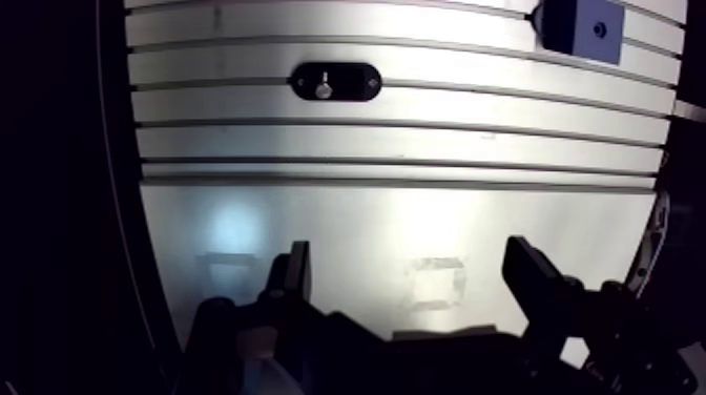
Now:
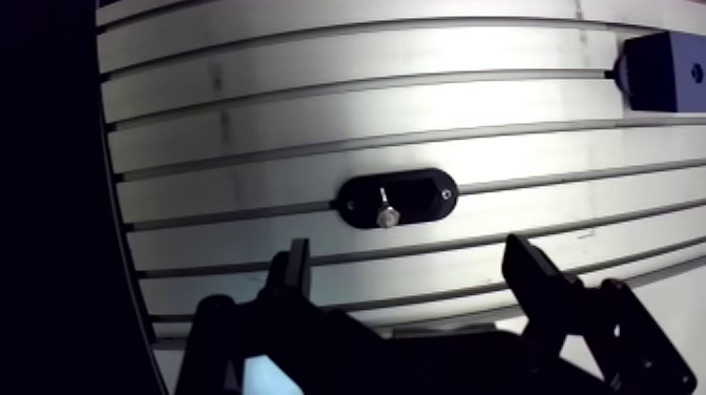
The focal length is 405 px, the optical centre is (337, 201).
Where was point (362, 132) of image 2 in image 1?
[318, 31]
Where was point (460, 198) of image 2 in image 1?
[384, 87]
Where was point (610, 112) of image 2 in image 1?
[524, 46]
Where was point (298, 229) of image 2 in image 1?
[262, 97]
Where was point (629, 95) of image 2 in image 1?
[542, 35]
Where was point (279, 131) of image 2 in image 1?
[256, 24]
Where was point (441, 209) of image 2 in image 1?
[367, 93]
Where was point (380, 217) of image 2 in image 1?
[318, 91]
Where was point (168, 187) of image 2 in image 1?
[168, 58]
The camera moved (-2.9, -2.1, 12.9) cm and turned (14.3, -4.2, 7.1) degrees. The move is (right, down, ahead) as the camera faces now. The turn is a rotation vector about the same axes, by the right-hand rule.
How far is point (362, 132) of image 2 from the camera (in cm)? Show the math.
Match in image 1: (318, 31)
Lens distortion: too large to triangulate
Depth by eye: about 33.8 cm
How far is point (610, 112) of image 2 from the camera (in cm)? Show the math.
Match in image 1: (524, 46)
Lens distortion: too large to triangulate
Depth by eye: about 32.8 cm
